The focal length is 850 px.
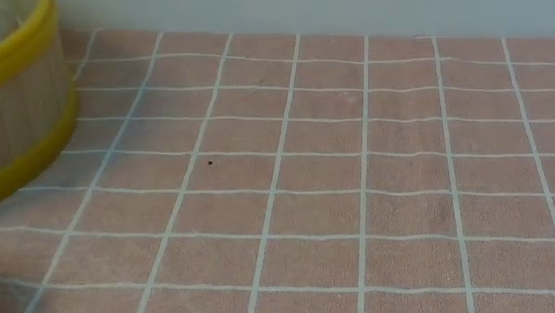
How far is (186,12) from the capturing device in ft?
2.071

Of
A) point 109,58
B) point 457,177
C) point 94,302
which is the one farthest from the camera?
point 109,58

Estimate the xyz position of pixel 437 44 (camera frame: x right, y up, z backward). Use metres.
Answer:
(0.112, 0.078, -0.600)

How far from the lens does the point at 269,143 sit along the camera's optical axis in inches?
19.14

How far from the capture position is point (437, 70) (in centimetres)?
56.1

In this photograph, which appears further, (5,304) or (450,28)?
(450,28)

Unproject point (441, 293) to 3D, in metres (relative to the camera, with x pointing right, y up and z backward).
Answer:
(0.072, -0.060, -0.367)

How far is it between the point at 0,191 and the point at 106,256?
0.263 ft

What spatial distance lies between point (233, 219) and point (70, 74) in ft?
0.532

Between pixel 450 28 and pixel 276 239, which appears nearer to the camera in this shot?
pixel 276 239

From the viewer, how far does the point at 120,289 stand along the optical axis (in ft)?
1.237

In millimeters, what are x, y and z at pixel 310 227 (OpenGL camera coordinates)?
(16, -35, -414)

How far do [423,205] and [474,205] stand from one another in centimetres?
2.6

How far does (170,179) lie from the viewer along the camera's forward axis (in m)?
0.456

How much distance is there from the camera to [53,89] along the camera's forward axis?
0.472 m

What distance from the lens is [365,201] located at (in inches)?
17.00

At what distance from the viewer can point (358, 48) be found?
597 mm

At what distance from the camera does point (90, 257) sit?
0.399 metres

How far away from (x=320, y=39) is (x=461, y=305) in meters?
0.295

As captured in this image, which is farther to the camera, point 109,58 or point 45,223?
point 109,58

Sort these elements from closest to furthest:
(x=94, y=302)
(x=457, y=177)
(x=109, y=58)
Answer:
1. (x=94, y=302)
2. (x=457, y=177)
3. (x=109, y=58)

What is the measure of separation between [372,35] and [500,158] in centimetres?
18.5

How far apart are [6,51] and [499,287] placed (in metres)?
0.261
